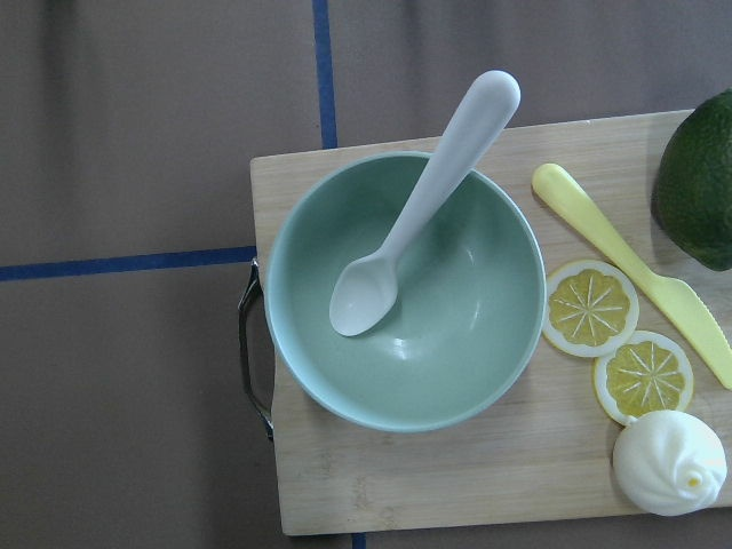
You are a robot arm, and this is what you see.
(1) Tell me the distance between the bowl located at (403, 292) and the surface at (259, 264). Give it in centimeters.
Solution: approximately 9.5cm
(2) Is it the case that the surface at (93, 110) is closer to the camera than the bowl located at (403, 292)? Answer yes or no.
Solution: no
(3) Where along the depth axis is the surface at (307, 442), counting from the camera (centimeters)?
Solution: approximately 33.0cm
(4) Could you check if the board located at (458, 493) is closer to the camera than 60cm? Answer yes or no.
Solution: yes
